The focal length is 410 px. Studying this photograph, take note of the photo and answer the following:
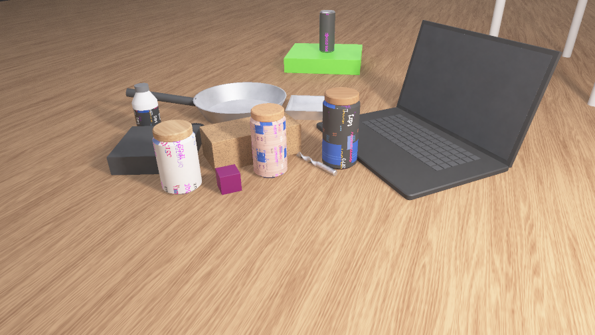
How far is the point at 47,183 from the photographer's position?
788mm

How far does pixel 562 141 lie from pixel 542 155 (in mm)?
100

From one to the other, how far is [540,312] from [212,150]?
1.895 ft

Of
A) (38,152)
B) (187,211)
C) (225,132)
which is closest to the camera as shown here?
(187,211)

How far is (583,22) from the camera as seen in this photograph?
2.089m

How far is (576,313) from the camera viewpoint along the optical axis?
0.501m

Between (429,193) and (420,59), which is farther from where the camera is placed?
(420,59)

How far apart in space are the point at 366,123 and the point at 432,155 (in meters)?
0.196

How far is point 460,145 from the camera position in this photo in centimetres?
87.4

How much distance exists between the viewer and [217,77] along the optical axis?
1373 millimetres

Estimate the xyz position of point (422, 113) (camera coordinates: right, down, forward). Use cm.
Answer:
(30.1, -13.0, 99.4)

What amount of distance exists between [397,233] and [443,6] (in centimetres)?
240.0

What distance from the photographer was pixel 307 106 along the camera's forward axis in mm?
1115

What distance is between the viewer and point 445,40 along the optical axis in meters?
0.931

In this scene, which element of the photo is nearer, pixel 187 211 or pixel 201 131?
pixel 187 211

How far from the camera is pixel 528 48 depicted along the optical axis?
0.757 m

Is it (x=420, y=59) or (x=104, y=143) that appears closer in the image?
(x=104, y=143)

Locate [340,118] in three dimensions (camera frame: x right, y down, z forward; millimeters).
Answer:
(79, -90, 759)

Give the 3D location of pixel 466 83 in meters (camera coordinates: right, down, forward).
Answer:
(0.360, -0.179, 0.880)

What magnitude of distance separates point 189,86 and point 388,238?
89.1cm

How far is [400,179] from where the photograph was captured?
0.757 m

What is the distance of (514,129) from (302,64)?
77.0cm

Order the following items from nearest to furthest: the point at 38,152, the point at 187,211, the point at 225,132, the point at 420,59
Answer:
the point at 187,211 → the point at 225,132 → the point at 38,152 → the point at 420,59
